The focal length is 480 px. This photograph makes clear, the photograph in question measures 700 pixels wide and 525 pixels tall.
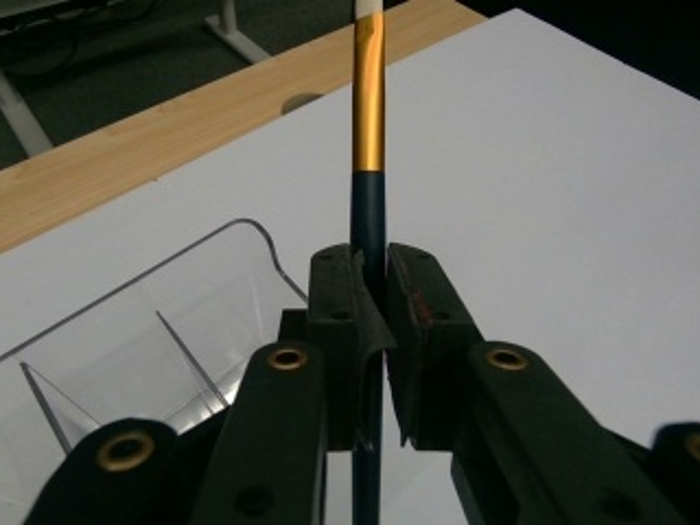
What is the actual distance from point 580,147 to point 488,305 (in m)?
0.17

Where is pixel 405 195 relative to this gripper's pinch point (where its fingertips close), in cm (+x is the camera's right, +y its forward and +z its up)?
(3.4, 21.1, 5.3)

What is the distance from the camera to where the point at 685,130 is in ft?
1.25

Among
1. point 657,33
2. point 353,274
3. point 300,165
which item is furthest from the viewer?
point 657,33

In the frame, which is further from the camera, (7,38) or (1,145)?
(7,38)

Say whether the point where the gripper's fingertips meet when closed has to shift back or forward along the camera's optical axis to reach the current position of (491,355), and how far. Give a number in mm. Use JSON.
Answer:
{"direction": "back", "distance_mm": 40}

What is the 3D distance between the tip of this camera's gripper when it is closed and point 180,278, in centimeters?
8.0

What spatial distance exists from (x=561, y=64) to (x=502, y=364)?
1.427 ft

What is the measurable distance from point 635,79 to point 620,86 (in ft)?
0.06

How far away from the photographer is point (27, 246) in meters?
0.28

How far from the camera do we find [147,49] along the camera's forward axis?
163.9 centimetres

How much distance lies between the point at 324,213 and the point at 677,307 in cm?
21.6

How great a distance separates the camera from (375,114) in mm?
90

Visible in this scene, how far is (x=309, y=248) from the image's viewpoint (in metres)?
0.29

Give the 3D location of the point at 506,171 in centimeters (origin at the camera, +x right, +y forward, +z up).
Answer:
(11.1, 34.5, 6.5)

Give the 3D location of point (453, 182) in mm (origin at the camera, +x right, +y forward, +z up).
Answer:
(72, 335, 55)

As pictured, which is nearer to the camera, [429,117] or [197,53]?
[429,117]

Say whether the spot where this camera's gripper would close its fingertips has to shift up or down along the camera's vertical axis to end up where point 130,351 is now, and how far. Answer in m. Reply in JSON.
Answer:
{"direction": "down", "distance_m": 0.025}

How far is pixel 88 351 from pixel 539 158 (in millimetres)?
321

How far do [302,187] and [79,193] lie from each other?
0.16 m

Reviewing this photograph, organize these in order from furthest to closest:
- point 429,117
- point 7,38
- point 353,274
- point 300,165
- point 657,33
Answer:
point 7,38 > point 657,33 > point 429,117 > point 300,165 > point 353,274

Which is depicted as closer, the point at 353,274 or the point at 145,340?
the point at 353,274

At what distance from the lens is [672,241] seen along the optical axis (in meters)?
0.32

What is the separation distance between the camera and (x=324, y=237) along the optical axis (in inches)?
11.75

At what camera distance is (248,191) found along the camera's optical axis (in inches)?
12.46

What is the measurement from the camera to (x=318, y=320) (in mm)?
77

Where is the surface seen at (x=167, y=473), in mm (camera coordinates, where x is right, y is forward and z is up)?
(-22, 55, -25)
